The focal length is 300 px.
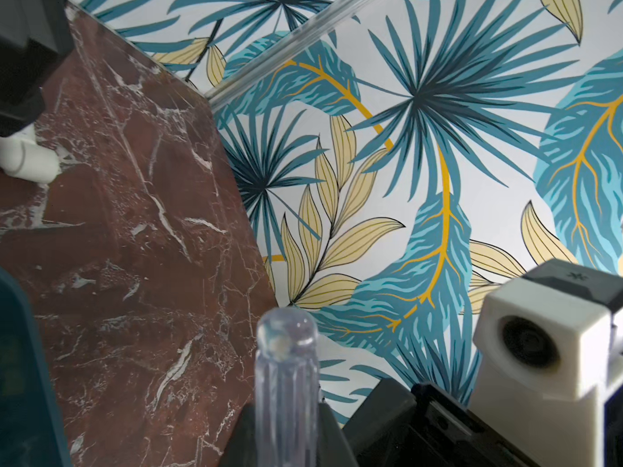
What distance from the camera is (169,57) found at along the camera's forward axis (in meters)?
0.642

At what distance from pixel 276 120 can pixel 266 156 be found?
91 millimetres

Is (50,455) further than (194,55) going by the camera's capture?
No

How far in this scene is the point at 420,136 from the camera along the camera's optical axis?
0.702 metres

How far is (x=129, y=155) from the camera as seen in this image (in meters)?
0.429

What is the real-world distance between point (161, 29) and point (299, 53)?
331 mm

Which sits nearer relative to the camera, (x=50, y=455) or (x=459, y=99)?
(x=50, y=455)

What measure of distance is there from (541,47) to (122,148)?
78.8 cm

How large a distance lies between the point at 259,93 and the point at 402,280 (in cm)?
57.7

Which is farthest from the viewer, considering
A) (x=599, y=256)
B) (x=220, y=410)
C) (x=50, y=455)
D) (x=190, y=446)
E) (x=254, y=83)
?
(x=254, y=83)

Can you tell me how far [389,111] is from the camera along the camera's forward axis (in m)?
0.719

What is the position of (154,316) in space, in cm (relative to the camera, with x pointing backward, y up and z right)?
(-36.4, -10.0, -20.2)

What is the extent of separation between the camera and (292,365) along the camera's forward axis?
6.7cm

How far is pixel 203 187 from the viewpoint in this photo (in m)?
0.593

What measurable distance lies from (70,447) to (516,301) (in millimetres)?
339

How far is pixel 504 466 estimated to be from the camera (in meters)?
0.129

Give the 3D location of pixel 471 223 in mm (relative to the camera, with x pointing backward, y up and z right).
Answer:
(-677, 17, 337)

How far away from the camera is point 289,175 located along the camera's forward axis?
0.785 metres

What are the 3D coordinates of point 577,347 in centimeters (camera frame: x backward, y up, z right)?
(-10.4, -3.5, 8.4)

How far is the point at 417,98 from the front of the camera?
0.705 m

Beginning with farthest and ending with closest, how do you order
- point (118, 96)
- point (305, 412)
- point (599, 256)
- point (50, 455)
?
point (599, 256) → point (118, 96) → point (50, 455) → point (305, 412)

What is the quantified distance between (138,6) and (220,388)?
2.049 feet

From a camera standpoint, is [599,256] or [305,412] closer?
[305,412]
